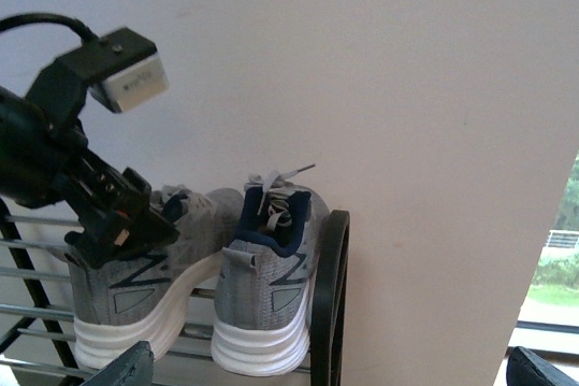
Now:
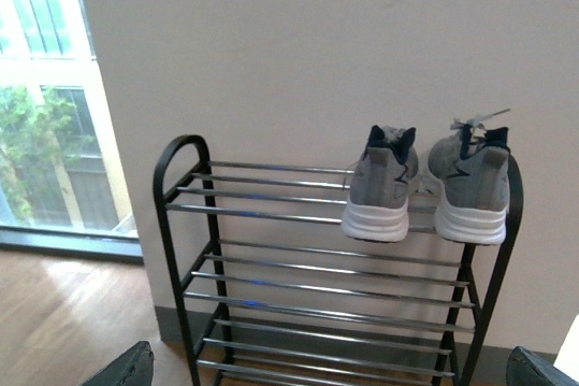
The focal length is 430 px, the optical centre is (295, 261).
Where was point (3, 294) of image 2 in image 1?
out of view
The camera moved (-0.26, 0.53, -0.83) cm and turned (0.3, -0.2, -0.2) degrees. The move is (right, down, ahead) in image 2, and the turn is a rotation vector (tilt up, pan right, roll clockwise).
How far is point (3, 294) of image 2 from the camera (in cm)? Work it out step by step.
Match in image 1: out of view, so can't triangulate
Depth ≈ 120.0 cm
